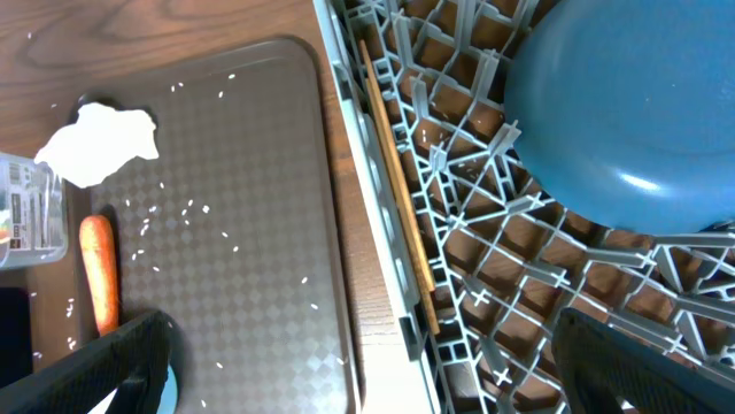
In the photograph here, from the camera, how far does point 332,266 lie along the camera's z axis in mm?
362

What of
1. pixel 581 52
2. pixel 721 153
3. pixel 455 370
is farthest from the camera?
pixel 455 370

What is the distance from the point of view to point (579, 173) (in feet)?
0.804

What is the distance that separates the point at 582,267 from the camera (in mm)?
309

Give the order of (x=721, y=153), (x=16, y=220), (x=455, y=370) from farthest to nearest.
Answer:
1. (x=16, y=220)
2. (x=455, y=370)
3. (x=721, y=153)

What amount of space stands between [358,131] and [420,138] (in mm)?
103

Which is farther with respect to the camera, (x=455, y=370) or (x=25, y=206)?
(x=25, y=206)

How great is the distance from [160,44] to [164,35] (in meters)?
0.012

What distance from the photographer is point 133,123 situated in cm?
40.6

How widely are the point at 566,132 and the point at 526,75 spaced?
0.177ft

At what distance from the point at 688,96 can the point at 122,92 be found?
0.520 metres

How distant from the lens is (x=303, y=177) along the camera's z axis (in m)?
0.375

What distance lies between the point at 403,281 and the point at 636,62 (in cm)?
20.9

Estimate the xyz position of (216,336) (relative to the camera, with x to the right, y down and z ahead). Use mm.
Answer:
(-151, 134, 379)

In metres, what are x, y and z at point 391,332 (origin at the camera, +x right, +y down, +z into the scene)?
(0.025, 0.119, 0.349)

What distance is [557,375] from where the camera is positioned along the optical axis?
88 mm

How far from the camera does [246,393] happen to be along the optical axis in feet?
1.208

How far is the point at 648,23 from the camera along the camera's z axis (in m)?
0.236

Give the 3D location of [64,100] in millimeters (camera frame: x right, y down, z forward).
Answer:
(-360, -126, 445)

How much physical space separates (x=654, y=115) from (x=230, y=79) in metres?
0.375

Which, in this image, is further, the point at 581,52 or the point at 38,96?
the point at 38,96

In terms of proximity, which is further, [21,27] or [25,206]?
[21,27]

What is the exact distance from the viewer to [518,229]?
0.332 m
